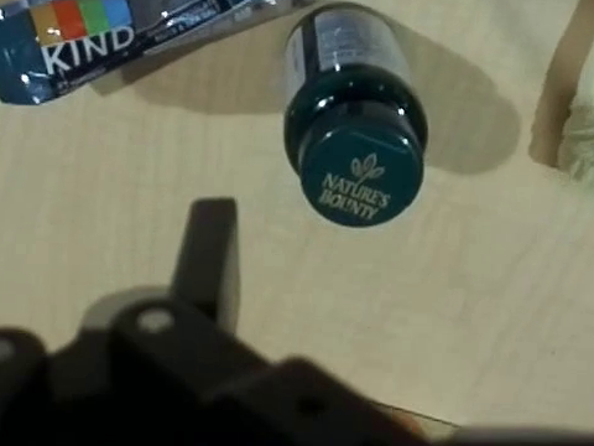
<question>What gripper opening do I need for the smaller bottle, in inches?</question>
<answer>1.9</answer>
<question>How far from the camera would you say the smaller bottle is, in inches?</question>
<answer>11.1</answer>
